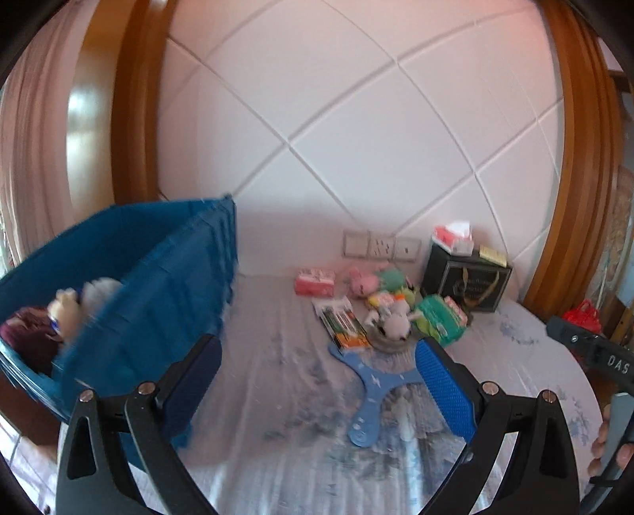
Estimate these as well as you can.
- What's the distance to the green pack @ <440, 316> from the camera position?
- 0.521 m
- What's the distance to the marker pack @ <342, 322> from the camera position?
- 0.600 m
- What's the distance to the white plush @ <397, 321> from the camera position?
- 0.524 m
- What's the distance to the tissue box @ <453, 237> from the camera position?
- 0.611 m
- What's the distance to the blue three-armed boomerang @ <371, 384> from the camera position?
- 0.449 m
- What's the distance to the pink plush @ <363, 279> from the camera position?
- 0.696 m
